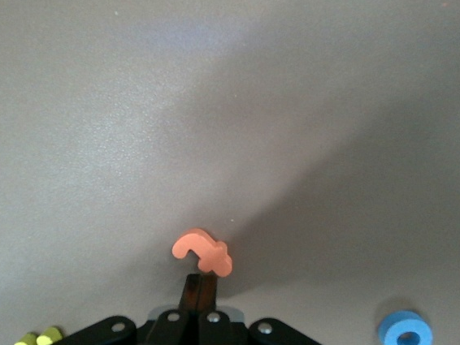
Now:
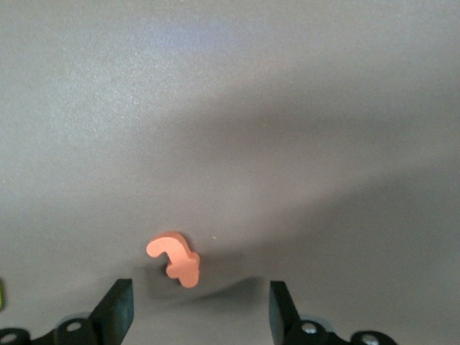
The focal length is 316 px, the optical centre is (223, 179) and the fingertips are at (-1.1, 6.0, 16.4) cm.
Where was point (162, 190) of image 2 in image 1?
[176, 187]
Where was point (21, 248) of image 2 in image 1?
[67, 293]
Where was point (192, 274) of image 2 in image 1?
[223, 262]
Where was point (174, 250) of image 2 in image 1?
[198, 244]
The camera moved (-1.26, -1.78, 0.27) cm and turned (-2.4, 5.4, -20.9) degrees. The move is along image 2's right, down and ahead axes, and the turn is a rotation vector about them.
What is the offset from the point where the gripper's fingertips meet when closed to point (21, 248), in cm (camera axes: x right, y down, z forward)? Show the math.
Match in image 1: (67, 293)
Lens distortion: small
Corrected for the turn = (67, 293) rotated by (2.4, -5.4, 20.9) degrees = (0, 213)
Parallax in y = 213 - 248 = -35 px
Pixels from centre = 213 - 179 = 34 px
Depth = (focal length × move down - pixels from centre × move ahead) / parallax = (316 × (-1.78) - 34 × 0.27) / (-35) = (-562.48 - 9.18) / (-35) = -571.66 / (-35) = 16.3 cm
Right of the camera ≈ -10.6 cm
Down from the camera ≈ 3.6 cm
Offset = (right, down, depth) - fingertips = (-10.6, 3.6, 16.3) - (-1.1, 6.0, 16.4) = (-9.5, -2.4, -0.1) cm
Between the fingers? no
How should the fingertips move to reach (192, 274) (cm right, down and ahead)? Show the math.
Match in image 1: (223, 262)
Lens distortion: small
Corrected for the turn = (223, 262) rotated by (2.4, -5.4, 20.9) degrees = (167, 238)
Parallax in y = 238 - 274 = -36 px
Pixels from centre = 238 - 179 = 59 px
Depth = (focal length × move down - pixels from centre × move ahead) / parallax = (316 × (-1.78) - 59 × 0.27) / (-36) = (-562.48 - 15.93) / (-36) = -578.41 / (-36) = 16.1 cm
Right of the camera = (x - centre x) × depth / focal length = (192 - 223) × 16.1 / 316 = -1.6 cm
Down from the camera = (y - centre y) × depth / focal length = (274 - 179) × 16.1 / 316 = 4.8 cm
Offset = (right, down, depth) - fingertips = (-1.6, 4.8, 16.1) - (-1.1, 6.0, 16.4) = (-0.5, -1.2, -0.3) cm
Between the fingers? maybe
